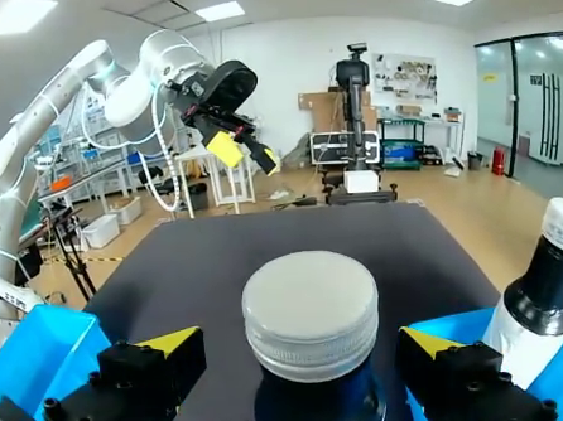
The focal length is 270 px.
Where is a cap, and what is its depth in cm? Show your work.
Pixel: (311, 300)
Endpoints: (245, 319), (377, 314)
Apparent size = sqrt((377 - 245)^2 + (319 - 314)^2) = 132 px
Actual size ≈ 3.6 cm
Depth = focal length * actual size / apparent size = 270 * 3.6 / 132 = 7.4 cm
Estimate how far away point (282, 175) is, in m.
3.692
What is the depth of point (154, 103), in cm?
33.8
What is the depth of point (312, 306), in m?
0.070
